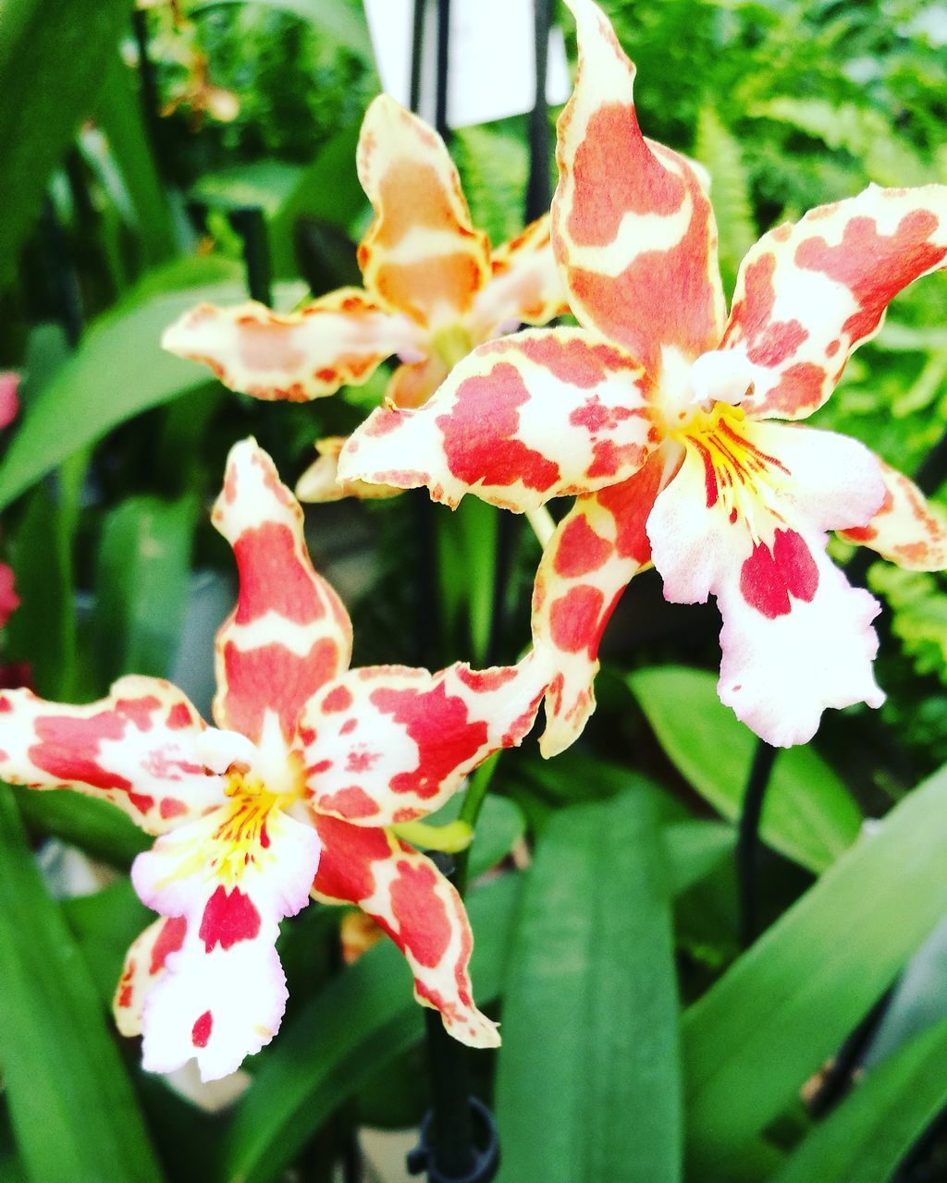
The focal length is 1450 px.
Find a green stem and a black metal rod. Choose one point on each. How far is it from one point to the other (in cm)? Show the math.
Green stem: pixel (473, 815), depth ~ 22.4 cm
Black metal rod: pixel (751, 841), depth ~ 32.2 cm
Difference across the image ~ 6.5 cm
Depth difference = 32.2 - 22.4 = 9.8 cm
Total distance = sqrt(difference across the image**2 + depth difference**2) = sqrt(6.5**2 + 9.8**2) = 11.8 cm
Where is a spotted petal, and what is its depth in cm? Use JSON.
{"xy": [773, 570], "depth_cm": 20.8}
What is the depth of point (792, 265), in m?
0.21
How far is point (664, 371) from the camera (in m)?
0.21
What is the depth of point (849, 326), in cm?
21.1
